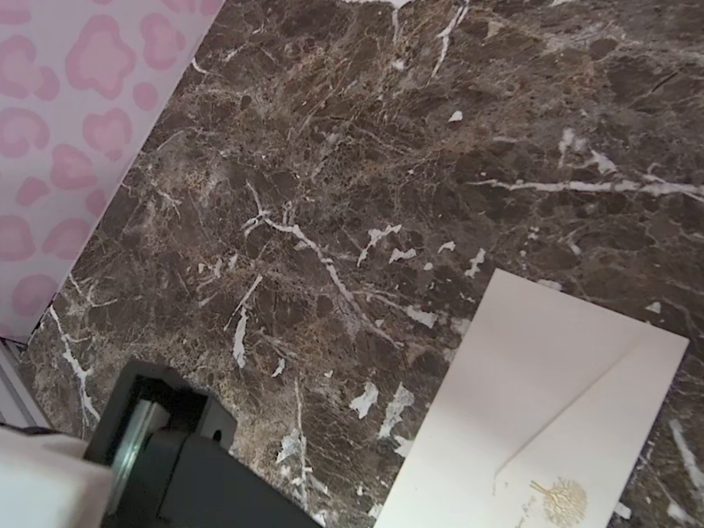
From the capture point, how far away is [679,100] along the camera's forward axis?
33.4cm

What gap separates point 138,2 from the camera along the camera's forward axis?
2.067 feet

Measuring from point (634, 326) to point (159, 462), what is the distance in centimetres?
26.9

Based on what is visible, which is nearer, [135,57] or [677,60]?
[677,60]

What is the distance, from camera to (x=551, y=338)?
316mm

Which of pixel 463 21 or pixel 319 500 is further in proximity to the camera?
pixel 463 21

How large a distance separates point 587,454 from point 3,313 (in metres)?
0.67

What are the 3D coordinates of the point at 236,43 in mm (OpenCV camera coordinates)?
(-133, -232, 583)

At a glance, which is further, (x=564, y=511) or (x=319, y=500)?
(x=319, y=500)

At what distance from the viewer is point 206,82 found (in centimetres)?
58.5

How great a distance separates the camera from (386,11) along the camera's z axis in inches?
19.09

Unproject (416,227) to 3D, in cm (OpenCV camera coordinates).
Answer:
(4.6, -2.5, 38.8)

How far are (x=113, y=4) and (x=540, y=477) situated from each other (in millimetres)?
645

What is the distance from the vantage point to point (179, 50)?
27.08 inches

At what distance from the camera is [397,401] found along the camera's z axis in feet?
1.14

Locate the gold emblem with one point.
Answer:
[561,501]

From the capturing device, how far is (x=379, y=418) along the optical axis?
0.35m

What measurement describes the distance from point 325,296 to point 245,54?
0.31 meters
